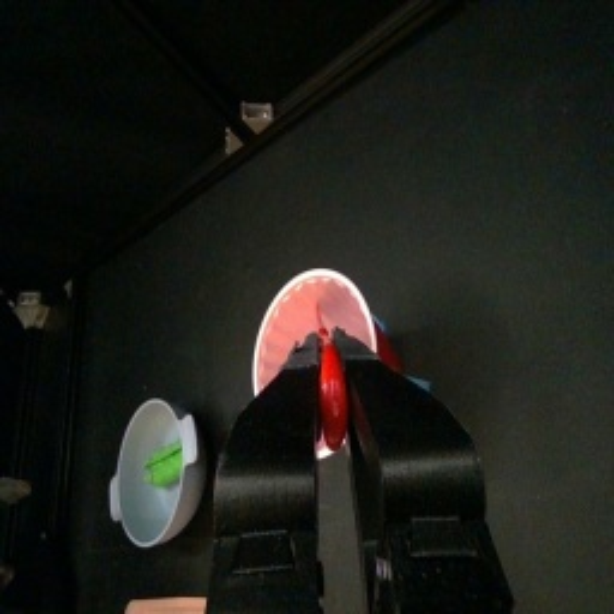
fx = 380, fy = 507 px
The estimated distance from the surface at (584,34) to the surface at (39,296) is 84.8 centimetres.
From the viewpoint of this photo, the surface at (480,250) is 28.9 centimetres away.
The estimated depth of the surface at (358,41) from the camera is 38.7 centimetres.
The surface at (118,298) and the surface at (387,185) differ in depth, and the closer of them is the surface at (387,185).
